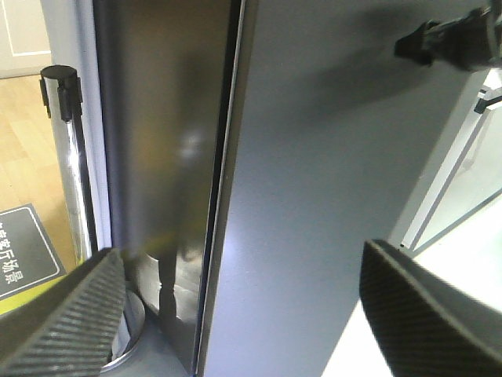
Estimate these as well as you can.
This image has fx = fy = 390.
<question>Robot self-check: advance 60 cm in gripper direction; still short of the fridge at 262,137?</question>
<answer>no</answer>
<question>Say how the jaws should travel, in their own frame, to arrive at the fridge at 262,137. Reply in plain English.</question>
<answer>The hand-frame displacement from the fingertips to the fridge at 262,137 is 3.2 cm right, 6.6 cm down and 36.4 cm forward.</answer>
